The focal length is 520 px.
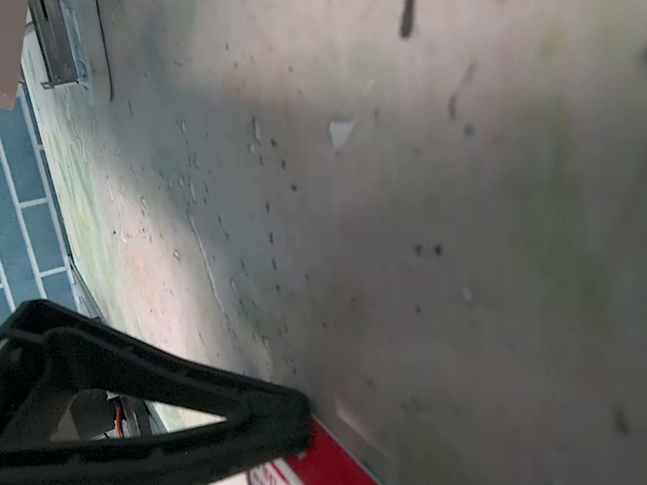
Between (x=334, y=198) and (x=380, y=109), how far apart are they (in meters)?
0.019

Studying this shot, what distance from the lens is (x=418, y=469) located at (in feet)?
0.282

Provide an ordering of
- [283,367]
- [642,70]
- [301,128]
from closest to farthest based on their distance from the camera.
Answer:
1. [642,70]
2. [301,128]
3. [283,367]

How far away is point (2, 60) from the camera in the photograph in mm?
190

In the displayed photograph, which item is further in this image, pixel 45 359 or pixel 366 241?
pixel 45 359

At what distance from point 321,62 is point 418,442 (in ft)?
0.190

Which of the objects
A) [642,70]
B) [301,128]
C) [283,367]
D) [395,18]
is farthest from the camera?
[283,367]

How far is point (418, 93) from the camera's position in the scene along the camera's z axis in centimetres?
6.8

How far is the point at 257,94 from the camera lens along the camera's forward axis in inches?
4.10

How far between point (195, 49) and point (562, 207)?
0.098 metres

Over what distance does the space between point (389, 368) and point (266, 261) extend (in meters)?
0.043

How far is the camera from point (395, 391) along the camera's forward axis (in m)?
0.087

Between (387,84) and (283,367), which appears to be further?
(283,367)

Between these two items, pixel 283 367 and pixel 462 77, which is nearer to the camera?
pixel 462 77

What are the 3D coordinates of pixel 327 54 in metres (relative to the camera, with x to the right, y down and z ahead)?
(0.000, -0.026, 0.082)

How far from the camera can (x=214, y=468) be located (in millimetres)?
91

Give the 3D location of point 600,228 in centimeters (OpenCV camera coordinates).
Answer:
(2.5, -0.1, 5.2)

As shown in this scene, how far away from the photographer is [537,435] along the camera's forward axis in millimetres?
63

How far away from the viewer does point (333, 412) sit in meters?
0.108

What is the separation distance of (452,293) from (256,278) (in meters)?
0.066

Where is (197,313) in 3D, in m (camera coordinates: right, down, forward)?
(-0.045, 0.024, 0.182)

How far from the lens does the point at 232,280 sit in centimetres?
14.1

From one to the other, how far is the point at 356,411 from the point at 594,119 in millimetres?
66
